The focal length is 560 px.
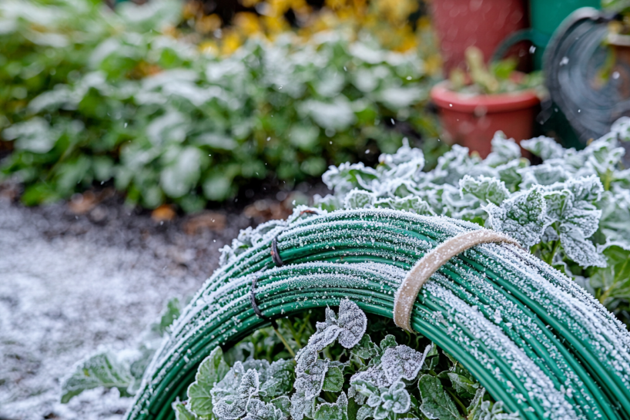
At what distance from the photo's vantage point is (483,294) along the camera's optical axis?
0.74 meters

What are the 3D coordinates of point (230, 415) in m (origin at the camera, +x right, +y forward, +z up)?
(-0.14, 0.91, -0.34)

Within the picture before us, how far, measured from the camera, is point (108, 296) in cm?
266

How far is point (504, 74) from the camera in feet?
10.2

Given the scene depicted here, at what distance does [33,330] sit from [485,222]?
2.14 m

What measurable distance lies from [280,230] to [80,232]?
2739 mm

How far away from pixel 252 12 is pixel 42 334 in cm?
513

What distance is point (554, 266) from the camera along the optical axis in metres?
1.02

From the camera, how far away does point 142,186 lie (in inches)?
134

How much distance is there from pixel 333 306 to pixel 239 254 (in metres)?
0.31

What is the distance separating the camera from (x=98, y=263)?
3016 millimetres

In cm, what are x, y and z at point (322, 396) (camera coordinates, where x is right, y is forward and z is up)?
(1, 100, -33)

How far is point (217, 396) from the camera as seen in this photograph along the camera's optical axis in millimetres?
937

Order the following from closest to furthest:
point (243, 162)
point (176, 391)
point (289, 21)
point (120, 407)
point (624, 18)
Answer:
1. point (176, 391)
2. point (120, 407)
3. point (624, 18)
4. point (243, 162)
5. point (289, 21)

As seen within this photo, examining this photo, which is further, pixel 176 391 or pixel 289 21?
pixel 289 21

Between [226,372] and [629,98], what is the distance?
2361 millimetres

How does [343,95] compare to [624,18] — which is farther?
[343,95]

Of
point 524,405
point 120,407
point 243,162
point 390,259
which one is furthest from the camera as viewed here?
point 243,162

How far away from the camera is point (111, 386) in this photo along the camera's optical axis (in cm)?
128

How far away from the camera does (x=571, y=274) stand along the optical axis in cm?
108

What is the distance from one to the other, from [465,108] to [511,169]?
77.9 inches

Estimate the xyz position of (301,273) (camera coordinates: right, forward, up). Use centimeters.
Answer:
(-2, 91, -10)

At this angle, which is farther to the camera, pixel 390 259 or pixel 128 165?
pixel 128 165
